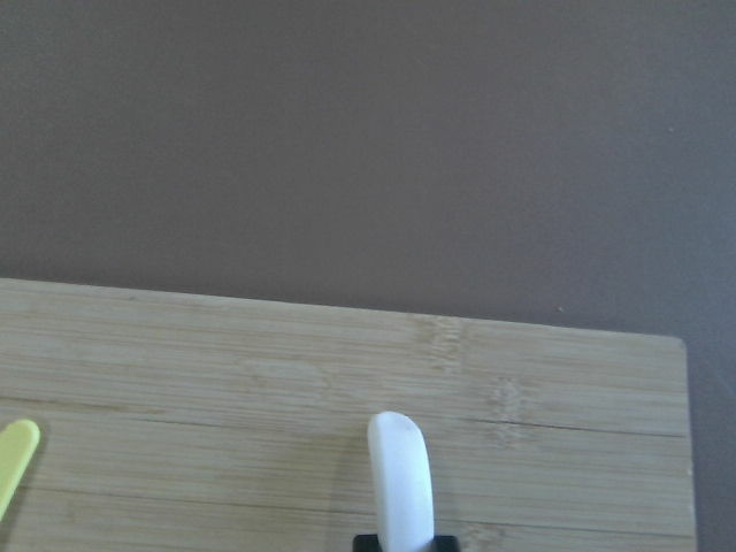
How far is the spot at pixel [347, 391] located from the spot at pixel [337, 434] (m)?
~0.016 meters
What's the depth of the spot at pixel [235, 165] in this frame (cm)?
~23.2 centimeters
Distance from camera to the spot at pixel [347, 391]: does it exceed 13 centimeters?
yes
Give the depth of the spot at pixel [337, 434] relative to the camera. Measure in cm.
~19.4 centimeters
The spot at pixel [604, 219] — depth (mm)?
~246 millimeters
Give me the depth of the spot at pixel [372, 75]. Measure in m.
~0.255 meters
